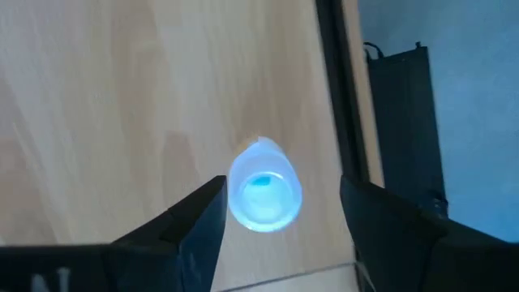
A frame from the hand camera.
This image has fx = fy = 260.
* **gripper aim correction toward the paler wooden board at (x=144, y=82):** Left 7.9 cm / up 3.5 cm.
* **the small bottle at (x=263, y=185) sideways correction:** Left 0.8 cm.
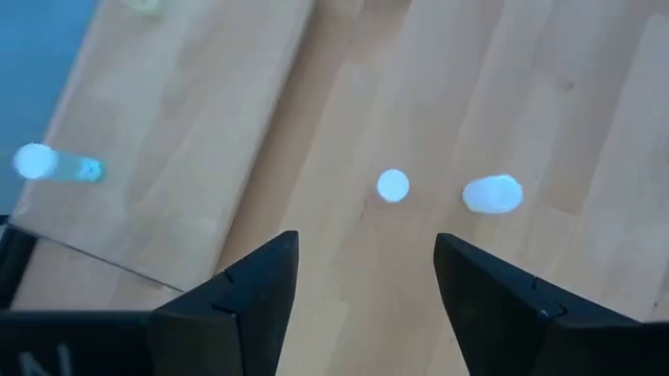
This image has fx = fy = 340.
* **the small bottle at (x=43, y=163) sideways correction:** Left 23.5 cm.
